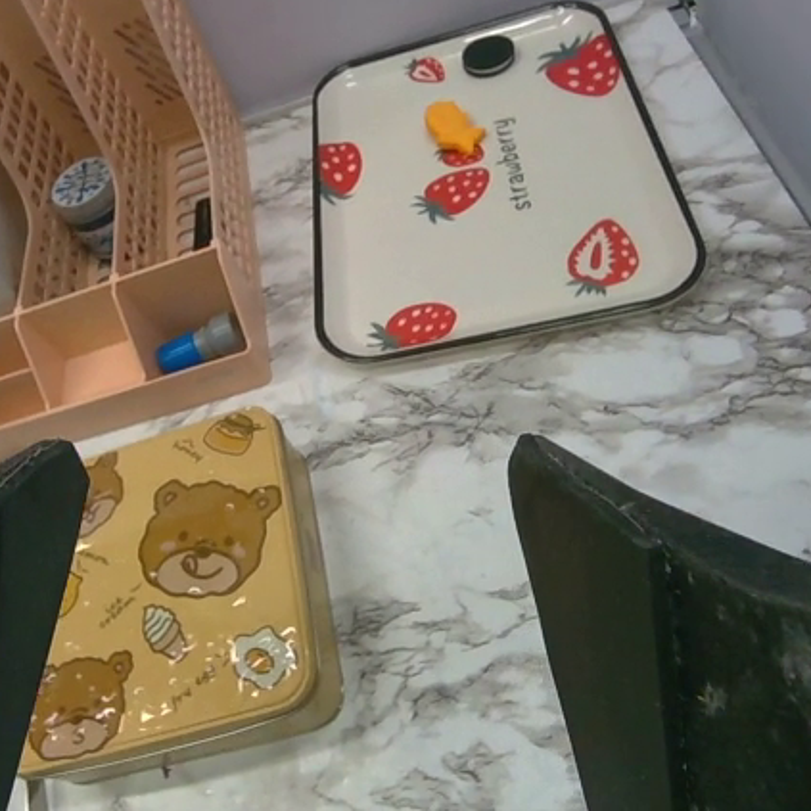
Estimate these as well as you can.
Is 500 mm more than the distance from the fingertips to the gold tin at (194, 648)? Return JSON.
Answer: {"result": true}
